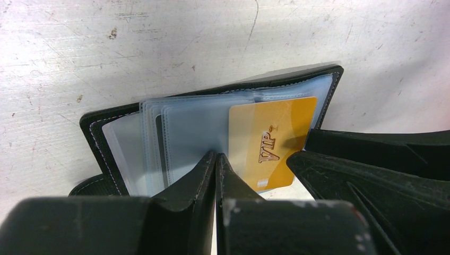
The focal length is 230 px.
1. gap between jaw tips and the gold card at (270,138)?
My estimate: 0.039 meters.
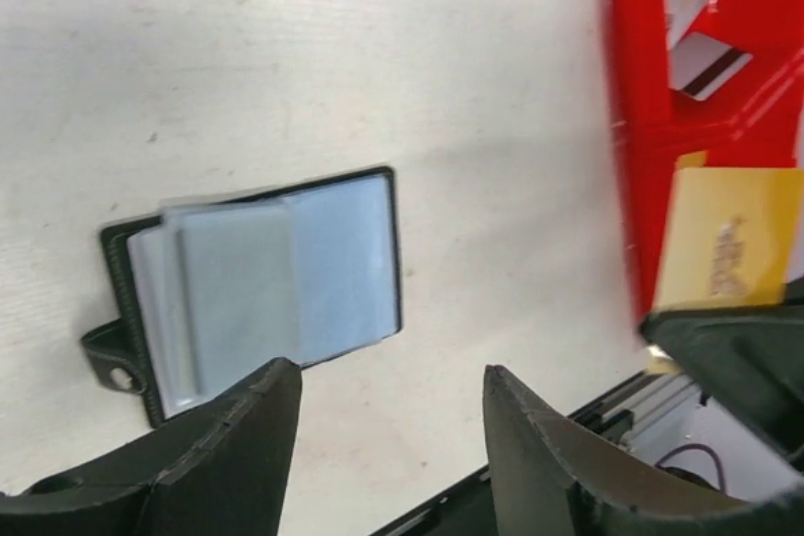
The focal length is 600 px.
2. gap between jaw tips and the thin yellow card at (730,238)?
My estimate: 0.161 meters.
